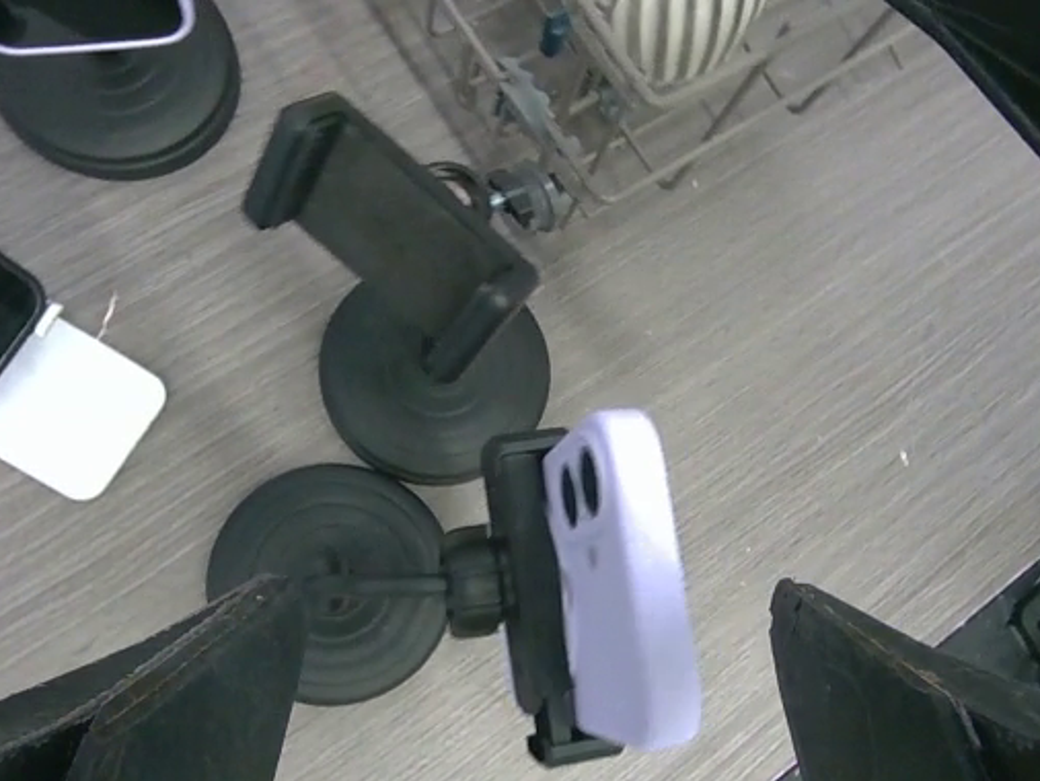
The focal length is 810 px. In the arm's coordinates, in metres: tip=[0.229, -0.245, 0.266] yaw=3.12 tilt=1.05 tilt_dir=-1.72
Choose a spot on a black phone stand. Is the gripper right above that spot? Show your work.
Black phone stand: at (463, 576)
Spot straight below the gripper: (484, 605)
Gap right in the picture ≈ -0.006 m
Gap up in the picture ≈ 0.007 m
Picture right, in the arm's axes = (cos(yaw), sin(yaw)) = (cos(3.12), sin(3.12)) = (-1.000, 0.022)
Picture up, in the arm's axes = (-sin(yaw), cos(yaw)) = (-0.022, -1.000)
Move = gap right × picture right + gap up × picture up = -0.006 × (-1.000, 0.022) + 0.007 × (-0.022, -1.000) = (0.006, -0.007) m
Goal = tip + move = (0.229, -0.245) + (0.006, -0.007) = (0.235, -0.252) m
Length of the move = √(0.006² + (-0.007)²) = 0.009 m
Lined up (within 0.02 m)? 0.009 < 0.02, so yes
